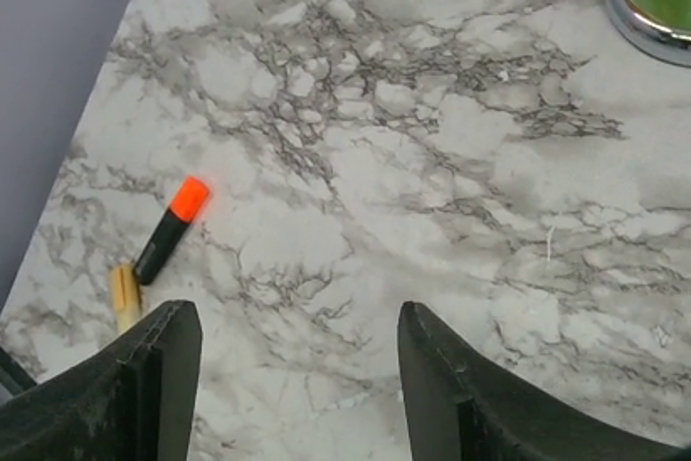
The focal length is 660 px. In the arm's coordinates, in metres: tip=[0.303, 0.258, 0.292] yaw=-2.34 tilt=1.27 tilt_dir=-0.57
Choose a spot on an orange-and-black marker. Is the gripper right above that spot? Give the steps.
Orange-and-black marker: at (190, 197)
Spot straight below the gripper: (595, 401)
Error right in the picture ≈ -0.302 m
Error up in the picture ≈ 0.191 m
Picture right, in the arm's axes = (cos(yaw), sin(yaw)) = (cos(-2.34), sin(-2.34)) = (-0.696, -0.718)
Picture up, in the arm's axes = (-sin(yaw), cos(yaw)) = (0.718, -0.696)
Move = error right · picture right + error up · picture up = -0.302 · (-0.696, -0.718) + 0.191 · (0.718, -0.696) = (0.347, 0.084) m
Target = tip + move = (0.303, 0.258) + (0.347, 0.084) = (0.650, 0.342) m
Distance to move = √(0.347² + 0.084²) = 0.357 m
Lined up (within 0.02 m)? 0.357 ≥ 0.02, so no
